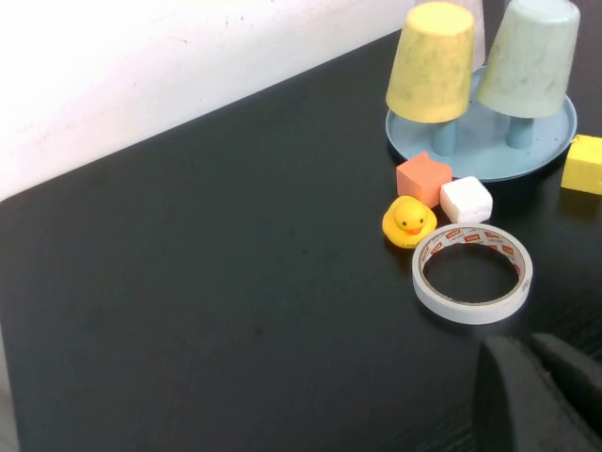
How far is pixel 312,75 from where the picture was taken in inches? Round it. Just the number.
29
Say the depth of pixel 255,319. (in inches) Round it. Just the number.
19
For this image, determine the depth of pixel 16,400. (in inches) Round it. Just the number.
18
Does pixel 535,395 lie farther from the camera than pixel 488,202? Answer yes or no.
no
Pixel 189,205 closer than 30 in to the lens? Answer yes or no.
yes
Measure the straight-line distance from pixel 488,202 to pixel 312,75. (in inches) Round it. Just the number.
13
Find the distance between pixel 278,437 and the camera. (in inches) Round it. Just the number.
16
